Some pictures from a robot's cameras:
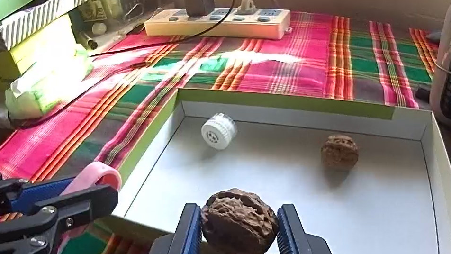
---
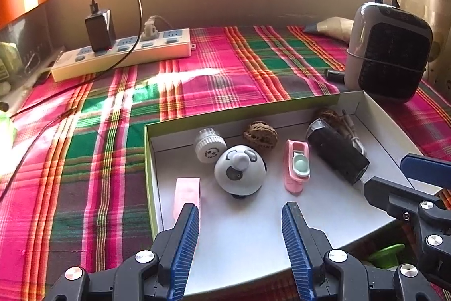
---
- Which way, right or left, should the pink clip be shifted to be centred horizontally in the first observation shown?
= right
